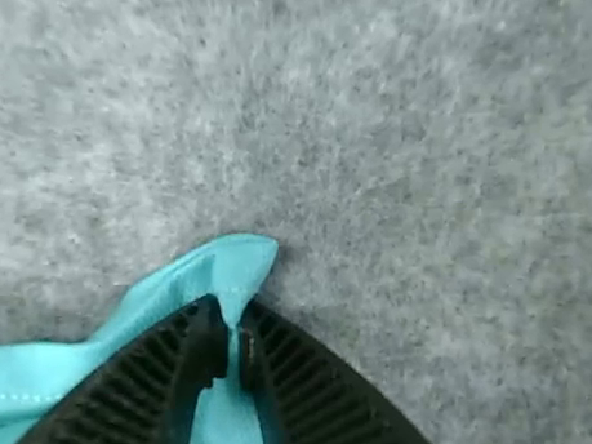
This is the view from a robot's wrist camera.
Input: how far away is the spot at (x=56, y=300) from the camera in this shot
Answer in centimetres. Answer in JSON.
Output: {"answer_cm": 12.1}
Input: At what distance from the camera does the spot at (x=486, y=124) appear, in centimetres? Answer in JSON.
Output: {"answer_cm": 11.5}
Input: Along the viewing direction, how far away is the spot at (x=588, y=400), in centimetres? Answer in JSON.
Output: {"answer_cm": 12.9}
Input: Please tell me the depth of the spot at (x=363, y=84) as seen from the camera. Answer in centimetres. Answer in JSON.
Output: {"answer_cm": 11.3}
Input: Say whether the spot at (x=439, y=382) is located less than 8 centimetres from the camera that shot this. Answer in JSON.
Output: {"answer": false}
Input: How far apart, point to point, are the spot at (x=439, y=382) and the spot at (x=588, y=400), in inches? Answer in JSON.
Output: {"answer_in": 1.3}
